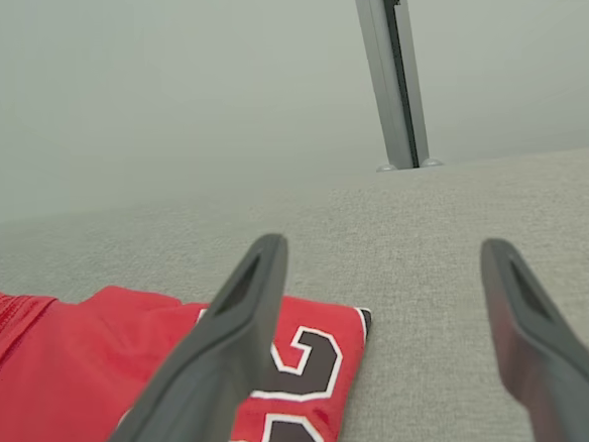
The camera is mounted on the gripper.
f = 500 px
Depth reading at point column 277, row 119? Tell me briefly. -> Roughly 760 mm.
Roughly how far is point column 277, row 119 from point column 404, row 211 in the actual scene? Tell me briefly. -> ~438 mm
Point column 559, row 75 from point column 149, row 296, distance? Tell me briefly. -> Close to 568 mm.
what depth is point column 562, row 379 at
Tell me briefly. -> Somewhere near 66 mm.
Find the distance between point column 468, row 82 and the camera. Tell me briefly. -> It's about 644 mm away.
distance from camera to point column 404, row 211? Tell me briefly. -> I'd estimate 360 mm.
